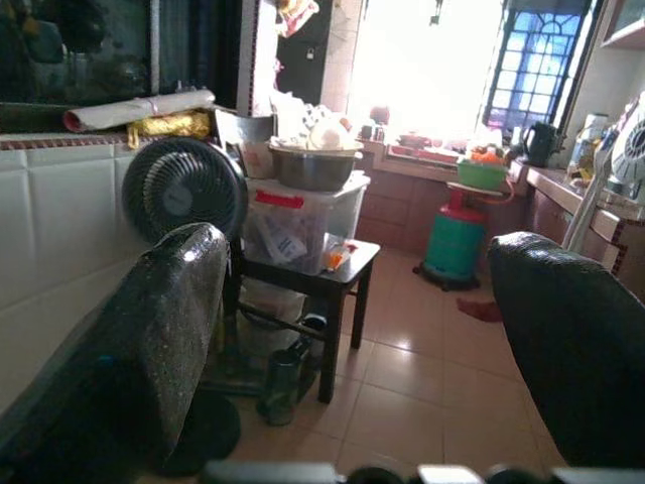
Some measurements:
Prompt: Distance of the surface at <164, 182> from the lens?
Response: Depth: 0.815 meters.

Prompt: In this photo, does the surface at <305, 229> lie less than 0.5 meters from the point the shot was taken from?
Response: no

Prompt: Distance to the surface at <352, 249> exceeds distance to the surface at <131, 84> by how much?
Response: 0.439 meters more distance.

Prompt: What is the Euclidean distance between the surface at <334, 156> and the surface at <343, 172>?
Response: 0.068 meters

